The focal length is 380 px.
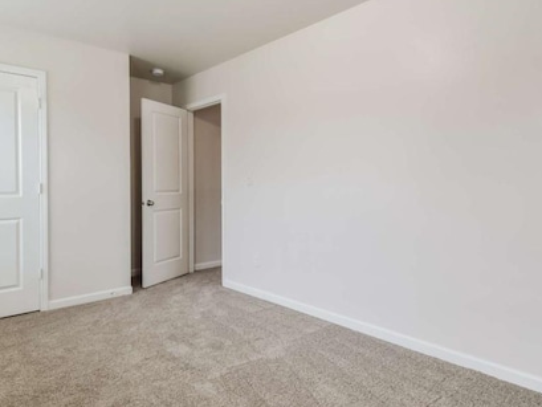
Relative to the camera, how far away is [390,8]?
2.61 metres

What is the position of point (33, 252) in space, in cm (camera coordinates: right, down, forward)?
(-201, 41, 311)

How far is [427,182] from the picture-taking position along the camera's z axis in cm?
250

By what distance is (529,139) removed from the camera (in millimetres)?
2104

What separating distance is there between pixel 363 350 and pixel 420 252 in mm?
733

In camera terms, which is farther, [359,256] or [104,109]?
[104,109]

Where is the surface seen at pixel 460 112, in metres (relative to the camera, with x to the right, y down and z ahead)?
(1.11, -0.54, 2.33)

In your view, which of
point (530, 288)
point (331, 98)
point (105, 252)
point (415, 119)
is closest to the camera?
point (530, 288)

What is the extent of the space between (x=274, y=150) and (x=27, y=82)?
2.16 m

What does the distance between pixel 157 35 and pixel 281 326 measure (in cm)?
259

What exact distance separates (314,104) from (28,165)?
2.41m

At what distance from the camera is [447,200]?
2419 mm

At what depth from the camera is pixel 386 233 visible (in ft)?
8.89

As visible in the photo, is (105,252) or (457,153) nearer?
(457,153)

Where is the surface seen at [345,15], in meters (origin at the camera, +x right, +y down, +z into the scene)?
(0.54, -1.40, 2.86)

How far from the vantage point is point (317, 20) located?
3.01 m

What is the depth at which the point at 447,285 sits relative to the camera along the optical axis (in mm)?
2450

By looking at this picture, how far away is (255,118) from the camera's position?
364 centimetres

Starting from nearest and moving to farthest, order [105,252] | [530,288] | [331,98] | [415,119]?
[530,288] → [415,119] → [331,98] → [105,252]

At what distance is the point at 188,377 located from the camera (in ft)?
7.04

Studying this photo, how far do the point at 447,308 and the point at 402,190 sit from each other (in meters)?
0.78

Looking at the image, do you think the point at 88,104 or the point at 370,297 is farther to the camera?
the point at 88,104

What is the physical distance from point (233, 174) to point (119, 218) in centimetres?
120
